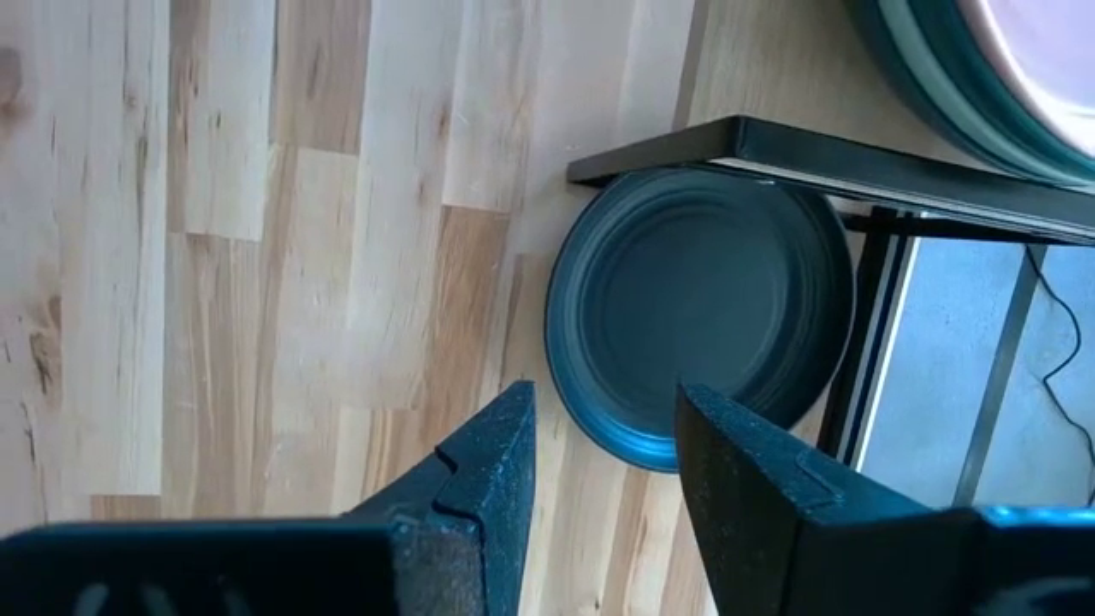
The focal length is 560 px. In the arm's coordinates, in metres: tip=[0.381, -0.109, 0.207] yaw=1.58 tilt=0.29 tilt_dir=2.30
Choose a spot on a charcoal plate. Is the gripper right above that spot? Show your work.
Charcoal plate: at (700, 317)
Spot straight below the gripper: (492, 280)
Offset right in the image ~ 0.130 m
Offset up in the image ~ -0.026 m
Image right, in the arm's axes = (cos(yaw), sin(yaw)) = (cos(1.58), sin(1.58)) = (-0.009, 1.000)
Image up, in the arm's axes = (-sin(yaw), cos(yaw)) = (-1.000, -0.009)
Move = offset right * image right + offset up * image up = 0.130 * (-0.009, 1.000) + (-0.026) * (-1.000, -0.009) = (0.025, 0.130) m
Goal = tip + move = (0.381, -0.109) + (0.025, 0.130) = (0.406, 0.021) m
Distance to move = sqrt(0.025**2 + 0.130**2) = 0.132 m
Lined up (within 0.02 m)? 0.132 >= 0.02, so no
